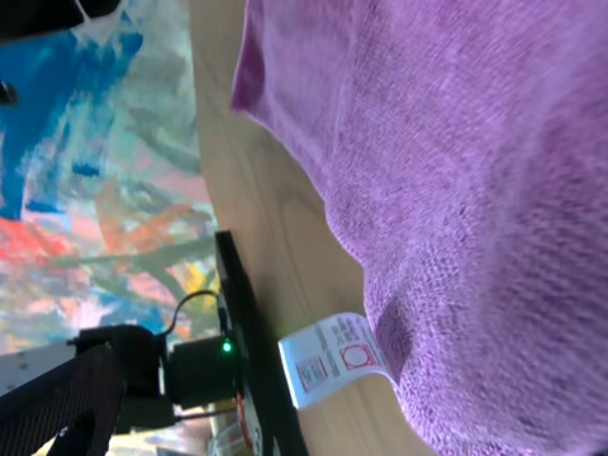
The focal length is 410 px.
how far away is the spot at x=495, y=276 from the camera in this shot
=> Around 3.5 in.
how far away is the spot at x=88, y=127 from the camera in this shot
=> Around 40.8 in.
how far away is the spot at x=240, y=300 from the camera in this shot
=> Around 17.7 in.
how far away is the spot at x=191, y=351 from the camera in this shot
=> Around 15.9 in.
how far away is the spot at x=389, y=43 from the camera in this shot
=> Around 5.0 in.
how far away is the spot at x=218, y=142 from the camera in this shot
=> Around 22.1 in.
